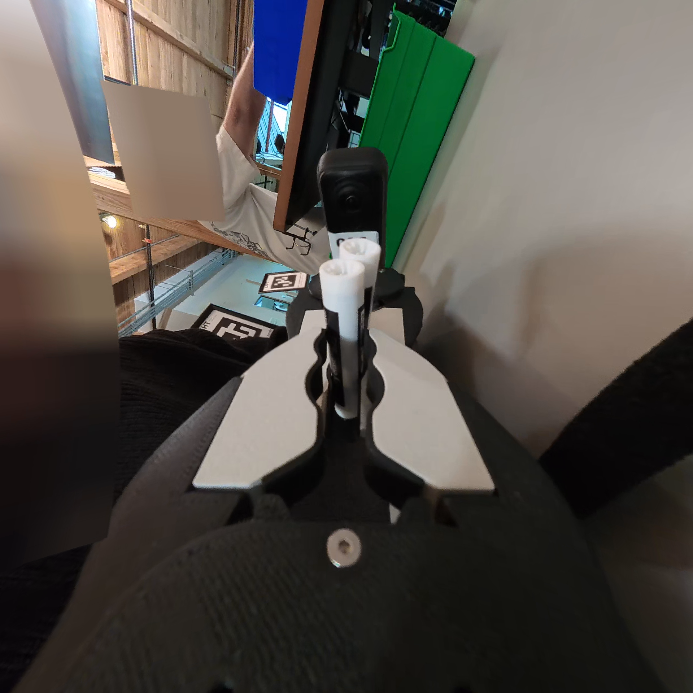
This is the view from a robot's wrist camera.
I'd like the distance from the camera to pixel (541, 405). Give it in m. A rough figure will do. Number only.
0.12

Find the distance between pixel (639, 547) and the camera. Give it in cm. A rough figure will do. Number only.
8

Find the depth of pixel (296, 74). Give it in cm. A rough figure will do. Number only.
61

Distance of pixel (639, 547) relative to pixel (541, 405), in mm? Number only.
50

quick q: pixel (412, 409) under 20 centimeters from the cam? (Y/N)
Y

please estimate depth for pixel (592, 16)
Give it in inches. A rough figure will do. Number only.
6

